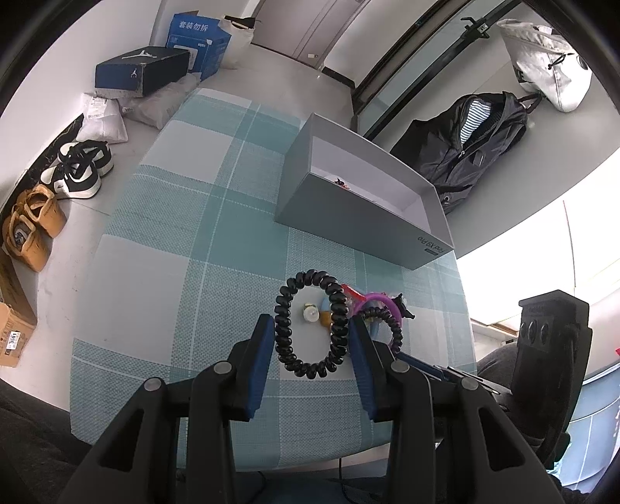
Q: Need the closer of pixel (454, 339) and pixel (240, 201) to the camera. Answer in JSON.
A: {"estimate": "pixel (240, 201)"}
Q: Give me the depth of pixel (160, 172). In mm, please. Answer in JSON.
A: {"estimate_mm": 163}
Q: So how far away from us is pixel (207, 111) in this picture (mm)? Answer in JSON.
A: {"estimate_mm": 217}
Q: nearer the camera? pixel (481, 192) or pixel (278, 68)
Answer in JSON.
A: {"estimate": "pixel (481, 192)"}
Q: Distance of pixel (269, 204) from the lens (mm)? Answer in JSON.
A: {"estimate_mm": 208}
